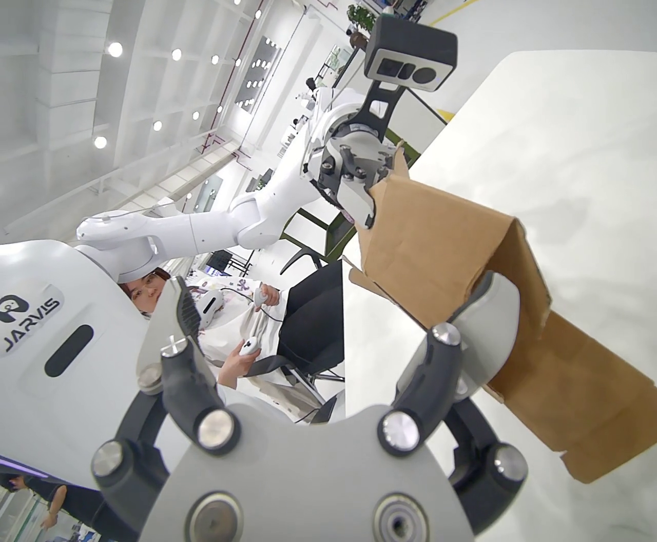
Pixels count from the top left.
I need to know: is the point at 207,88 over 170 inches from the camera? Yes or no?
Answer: yes
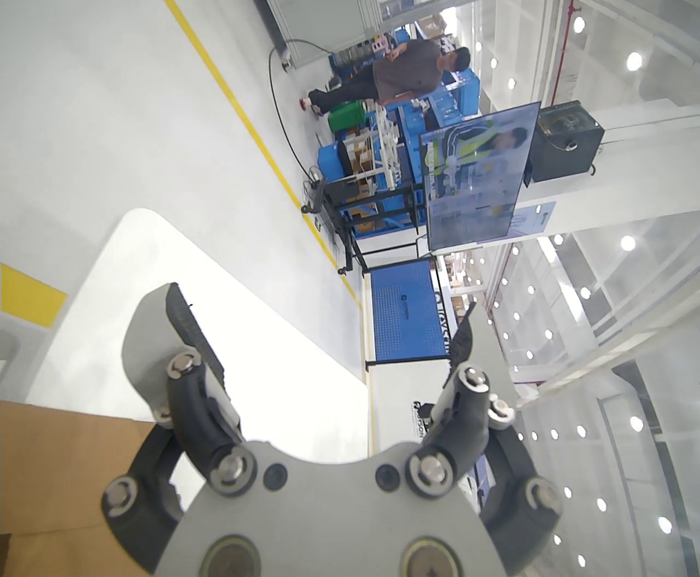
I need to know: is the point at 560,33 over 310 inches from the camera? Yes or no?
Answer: no
